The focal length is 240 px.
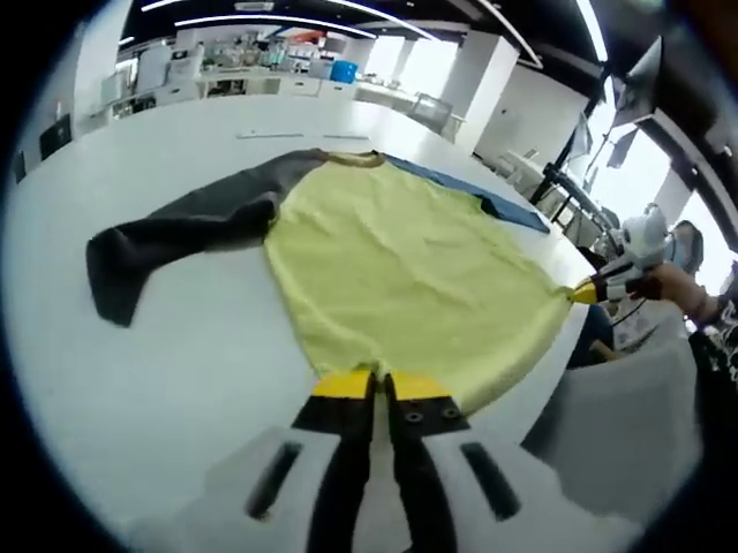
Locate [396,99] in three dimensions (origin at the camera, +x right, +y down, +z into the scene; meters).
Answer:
(0.232, -2.310, 2.649)

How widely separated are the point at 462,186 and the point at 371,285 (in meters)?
0.38

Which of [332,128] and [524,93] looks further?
[524,93]

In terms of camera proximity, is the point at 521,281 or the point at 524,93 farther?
the point at 524,93

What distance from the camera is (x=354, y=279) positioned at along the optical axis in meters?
0.21

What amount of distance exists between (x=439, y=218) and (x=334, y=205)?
148 mm

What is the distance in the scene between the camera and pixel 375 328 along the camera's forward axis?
18.0 cm

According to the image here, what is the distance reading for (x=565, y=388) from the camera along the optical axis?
194 mm

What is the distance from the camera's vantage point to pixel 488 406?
0.16m

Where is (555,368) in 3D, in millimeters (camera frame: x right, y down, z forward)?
(199, 106, 209)

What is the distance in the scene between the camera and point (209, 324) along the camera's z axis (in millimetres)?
139

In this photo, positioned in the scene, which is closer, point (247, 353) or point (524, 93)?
point (247, 353)

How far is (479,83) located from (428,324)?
461.7cm

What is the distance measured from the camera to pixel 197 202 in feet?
0.69

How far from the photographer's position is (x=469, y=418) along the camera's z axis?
0.490 ft

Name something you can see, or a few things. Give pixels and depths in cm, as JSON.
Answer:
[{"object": "garment", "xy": [392, 271], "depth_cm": 22.8}, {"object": "white desk", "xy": [173, 346], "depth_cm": 11.7}]

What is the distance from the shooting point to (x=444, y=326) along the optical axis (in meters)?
0.20

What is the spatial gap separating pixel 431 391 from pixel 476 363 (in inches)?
4.38
